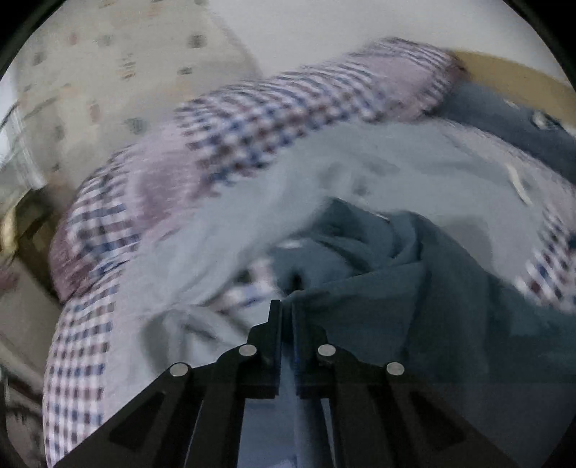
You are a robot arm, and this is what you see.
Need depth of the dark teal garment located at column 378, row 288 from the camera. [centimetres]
I'd say 16.7 cm.
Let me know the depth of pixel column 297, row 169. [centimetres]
Pixel column 297, row 169 sits about 42.0 cm away.
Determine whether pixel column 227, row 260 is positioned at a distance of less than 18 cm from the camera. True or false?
false
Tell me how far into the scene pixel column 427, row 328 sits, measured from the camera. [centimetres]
It's about 14.7 cm away.
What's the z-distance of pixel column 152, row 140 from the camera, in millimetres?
Pixel column 152, row 140 sits about 511 mm away.
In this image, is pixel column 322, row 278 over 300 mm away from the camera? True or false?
false
